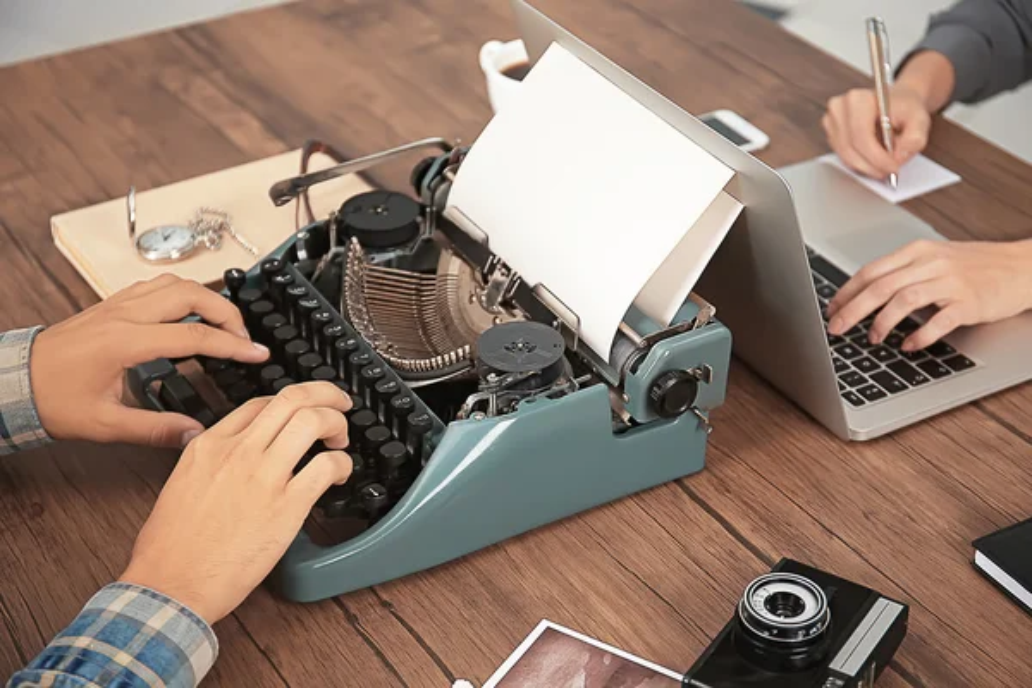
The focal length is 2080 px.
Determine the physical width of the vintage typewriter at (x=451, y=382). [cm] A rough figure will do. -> 27
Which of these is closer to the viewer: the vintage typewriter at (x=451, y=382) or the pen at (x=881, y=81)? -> vintage typewriter
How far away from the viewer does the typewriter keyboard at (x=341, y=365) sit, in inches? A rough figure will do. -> 54
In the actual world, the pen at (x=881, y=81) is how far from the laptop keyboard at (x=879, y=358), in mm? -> 316
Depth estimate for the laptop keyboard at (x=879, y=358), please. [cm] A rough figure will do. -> 146
